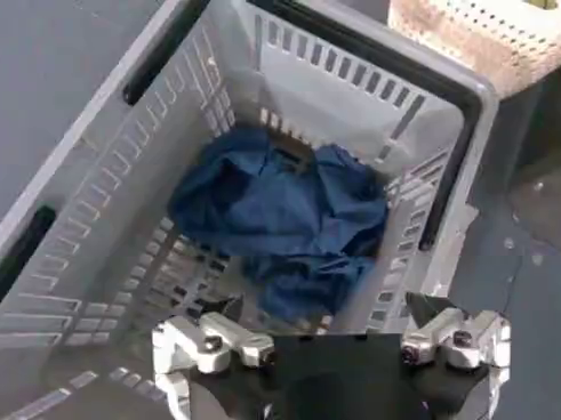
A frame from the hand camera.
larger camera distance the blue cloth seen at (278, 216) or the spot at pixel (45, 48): the spot at pixel (45, 48)
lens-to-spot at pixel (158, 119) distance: 0.38 meters
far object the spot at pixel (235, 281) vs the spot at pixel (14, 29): the spot at pixel (14, 29)
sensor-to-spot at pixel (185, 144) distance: 0.45 meters
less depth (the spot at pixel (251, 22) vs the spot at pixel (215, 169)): the spot at pixel (251, 22)
